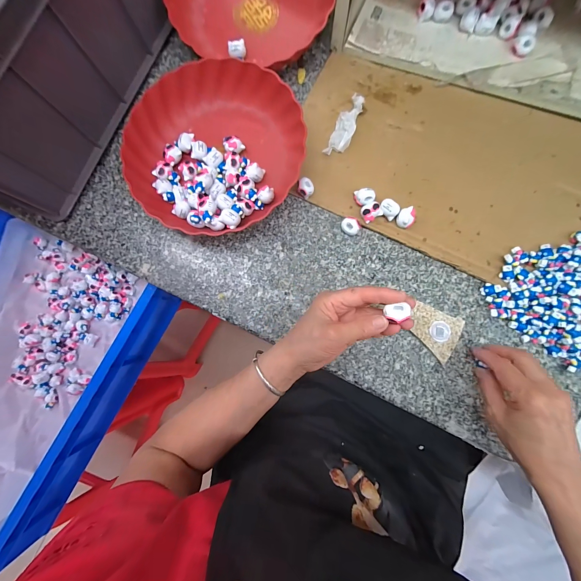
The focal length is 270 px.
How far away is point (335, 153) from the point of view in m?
0.388

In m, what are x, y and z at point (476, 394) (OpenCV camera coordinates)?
(0.234, 0.131, 0.340)

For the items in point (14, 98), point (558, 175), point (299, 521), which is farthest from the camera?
point (558, 175)

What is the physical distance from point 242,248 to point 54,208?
0.272 m

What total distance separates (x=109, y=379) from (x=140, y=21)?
0.587 meters

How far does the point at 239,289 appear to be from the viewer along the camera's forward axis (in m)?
0.377

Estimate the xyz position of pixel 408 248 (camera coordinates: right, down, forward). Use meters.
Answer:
(0.164, -0.058, 0.372)

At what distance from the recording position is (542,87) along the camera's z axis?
376 mm

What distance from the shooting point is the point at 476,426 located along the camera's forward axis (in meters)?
0.337

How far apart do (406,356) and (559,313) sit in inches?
7.26

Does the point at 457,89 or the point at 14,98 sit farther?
the point at 457,89

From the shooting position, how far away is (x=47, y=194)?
367 millimetres

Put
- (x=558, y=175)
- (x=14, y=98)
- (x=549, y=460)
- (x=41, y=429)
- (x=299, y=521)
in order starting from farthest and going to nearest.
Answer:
(x=41, y=429) > (x=558, y=175) > (x=14, y=98) > (x=549, y=460) > (x=299, y=521)

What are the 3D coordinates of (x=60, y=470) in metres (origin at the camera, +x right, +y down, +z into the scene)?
(-0.434, 0.340, 0.508)

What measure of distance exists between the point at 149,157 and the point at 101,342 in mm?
420

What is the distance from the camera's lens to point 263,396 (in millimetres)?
305

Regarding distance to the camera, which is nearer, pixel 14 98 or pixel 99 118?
pixel 14 98

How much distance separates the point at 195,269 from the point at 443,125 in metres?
0.414

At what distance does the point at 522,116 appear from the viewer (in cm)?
38.6

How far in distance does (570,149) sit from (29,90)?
690 millimetres

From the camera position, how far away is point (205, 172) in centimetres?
36.2

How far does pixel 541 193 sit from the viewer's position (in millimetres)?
371

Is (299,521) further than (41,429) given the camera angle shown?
No
